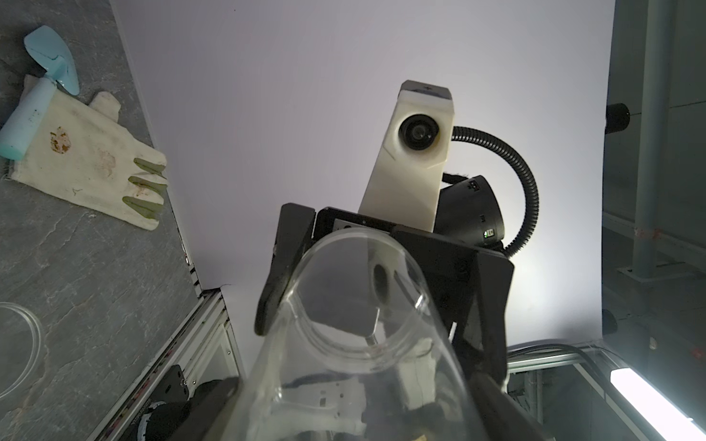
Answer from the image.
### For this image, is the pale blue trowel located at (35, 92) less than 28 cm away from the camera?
No.

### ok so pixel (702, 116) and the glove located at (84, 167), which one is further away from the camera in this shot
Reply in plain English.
In this photo, of pixel (702, 116) and the glove located at (84, 167), the more distant one is pixel (702, 116).

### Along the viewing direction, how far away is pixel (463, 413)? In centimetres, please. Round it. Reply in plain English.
The estimated depth of pixel (463, 413) from the camera is 7 cm.

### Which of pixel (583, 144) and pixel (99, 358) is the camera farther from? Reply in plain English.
Measured from the camera, the farther of pixel (583, 144) and pixel (99, 358) is pixel (583, 144).

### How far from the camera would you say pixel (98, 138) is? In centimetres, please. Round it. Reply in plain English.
Relative to the camera, pixel (98, 138) sits at a depth of 45 cm.

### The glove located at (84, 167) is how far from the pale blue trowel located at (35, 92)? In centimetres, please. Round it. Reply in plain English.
The direct distance between the pale blue trowel located at (35, 92) and the glove located at (84, 167) works out to 10 cm.

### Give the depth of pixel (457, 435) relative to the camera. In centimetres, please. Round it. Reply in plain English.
In this image, the depth of pixel (457, 435) is roughly 7 cm.

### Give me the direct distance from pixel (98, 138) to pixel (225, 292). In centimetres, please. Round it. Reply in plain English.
The estimated distance from pixel (225, 292) to pixel (98, 138) is 43 cm.

